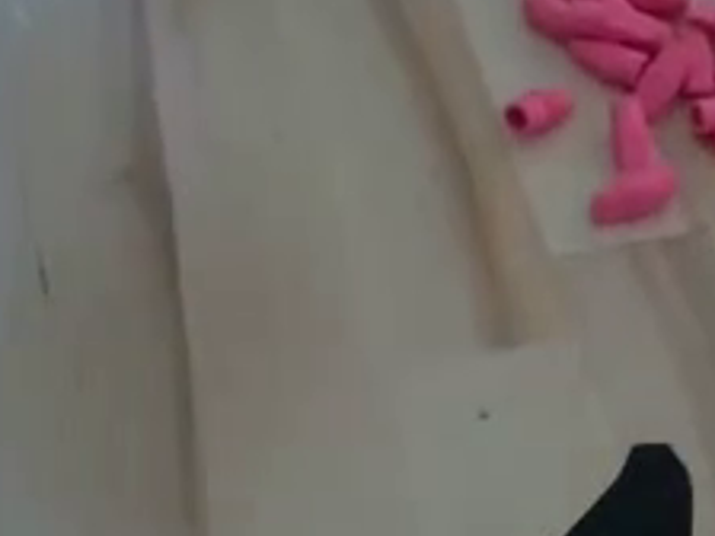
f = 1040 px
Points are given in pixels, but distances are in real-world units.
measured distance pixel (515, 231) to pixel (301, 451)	8.3cm
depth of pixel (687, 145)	29.8cm
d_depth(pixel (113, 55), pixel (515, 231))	4.9cm
